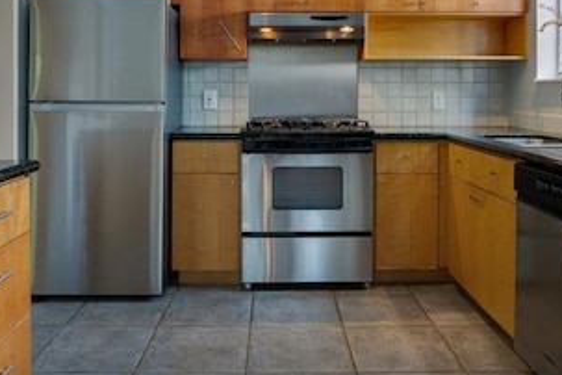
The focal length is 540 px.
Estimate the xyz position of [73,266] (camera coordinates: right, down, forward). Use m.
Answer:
(-1.13, 0.41, 3.01)

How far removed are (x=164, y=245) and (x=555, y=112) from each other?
2362mm

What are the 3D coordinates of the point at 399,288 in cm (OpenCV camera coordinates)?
(69, 56, 323)

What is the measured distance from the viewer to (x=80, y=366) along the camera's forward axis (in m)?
2.35

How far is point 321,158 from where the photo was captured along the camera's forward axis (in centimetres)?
310

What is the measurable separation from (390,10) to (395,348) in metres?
1.98

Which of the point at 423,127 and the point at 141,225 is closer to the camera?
the point at 141,225

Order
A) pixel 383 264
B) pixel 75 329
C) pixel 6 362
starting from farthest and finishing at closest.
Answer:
pixel 383 264, pixel 75 329, pixel 6 362

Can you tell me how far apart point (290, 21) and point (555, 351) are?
2173 mm

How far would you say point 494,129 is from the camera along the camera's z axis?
357cm

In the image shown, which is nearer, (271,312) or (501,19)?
(271,312)

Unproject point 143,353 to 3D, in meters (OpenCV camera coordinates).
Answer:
(-0.60, 0.70, 2.46)

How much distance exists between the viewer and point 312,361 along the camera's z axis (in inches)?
94.2

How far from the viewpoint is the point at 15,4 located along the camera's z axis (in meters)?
2.74

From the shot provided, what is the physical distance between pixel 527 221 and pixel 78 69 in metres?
2.29

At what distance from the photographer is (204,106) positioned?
3583 mm

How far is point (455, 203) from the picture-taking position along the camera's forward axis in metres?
3.01

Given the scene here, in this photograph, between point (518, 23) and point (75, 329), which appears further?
point (518, 23)

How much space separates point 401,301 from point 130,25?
2101 mm

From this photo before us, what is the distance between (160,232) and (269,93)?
47.5 inches

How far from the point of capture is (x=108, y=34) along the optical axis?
9.18ft

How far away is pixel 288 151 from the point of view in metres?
3.08

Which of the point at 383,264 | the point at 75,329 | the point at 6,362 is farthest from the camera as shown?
the point at 383,264
